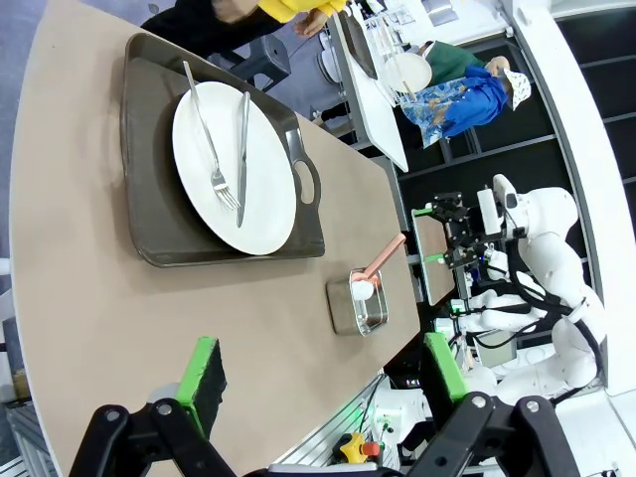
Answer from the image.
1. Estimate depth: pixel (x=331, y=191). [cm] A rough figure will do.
80 centimetres
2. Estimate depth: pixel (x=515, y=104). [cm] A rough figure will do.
186 centimetres
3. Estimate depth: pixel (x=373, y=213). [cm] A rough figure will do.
102 centimetres
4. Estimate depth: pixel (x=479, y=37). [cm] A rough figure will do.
385 centimetres
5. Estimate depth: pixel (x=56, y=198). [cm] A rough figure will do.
26 centimetres
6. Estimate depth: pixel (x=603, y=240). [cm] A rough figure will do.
321 centimetres
